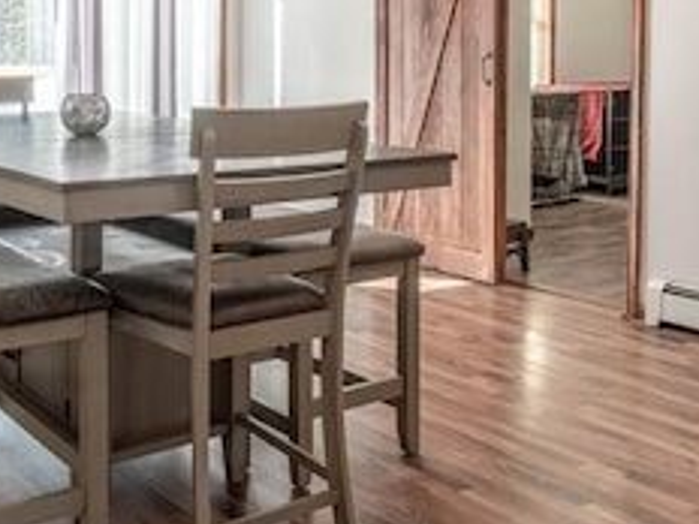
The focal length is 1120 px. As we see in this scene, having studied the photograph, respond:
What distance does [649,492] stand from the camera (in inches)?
112

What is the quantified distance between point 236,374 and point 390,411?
2.54 feet

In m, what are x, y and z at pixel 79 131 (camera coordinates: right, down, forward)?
(-0.71, -0.34, 2.88)

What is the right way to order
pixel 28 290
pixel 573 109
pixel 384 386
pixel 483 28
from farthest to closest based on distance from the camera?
pixel 573 109
pixel 483 28
pixel 384 386
pixel 28 290

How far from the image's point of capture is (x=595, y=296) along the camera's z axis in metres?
5.01

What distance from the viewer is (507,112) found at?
5253 millimetres

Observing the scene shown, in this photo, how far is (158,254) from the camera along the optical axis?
9.05 feet

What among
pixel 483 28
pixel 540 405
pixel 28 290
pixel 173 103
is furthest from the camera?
pixel 173 103

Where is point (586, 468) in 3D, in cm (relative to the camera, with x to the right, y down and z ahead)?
(61, 53, 299)

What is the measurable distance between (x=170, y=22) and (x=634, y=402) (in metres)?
3.63

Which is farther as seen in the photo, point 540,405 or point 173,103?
point 173,103

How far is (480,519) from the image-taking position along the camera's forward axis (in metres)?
2.67

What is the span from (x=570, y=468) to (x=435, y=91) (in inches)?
111

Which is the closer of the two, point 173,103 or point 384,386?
point 384,386

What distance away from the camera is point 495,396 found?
3593mm

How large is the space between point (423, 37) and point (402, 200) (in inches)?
33.4

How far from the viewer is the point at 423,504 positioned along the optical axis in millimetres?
2748

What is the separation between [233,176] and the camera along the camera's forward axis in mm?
2344

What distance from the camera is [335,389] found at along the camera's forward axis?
2.43 metres

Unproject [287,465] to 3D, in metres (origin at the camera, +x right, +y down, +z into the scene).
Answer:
(-0.17, 0.53, 2.97)

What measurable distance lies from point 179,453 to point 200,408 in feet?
3.02

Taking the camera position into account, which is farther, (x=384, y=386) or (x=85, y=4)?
(x=85, y=4)

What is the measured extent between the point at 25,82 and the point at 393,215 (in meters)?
2.45
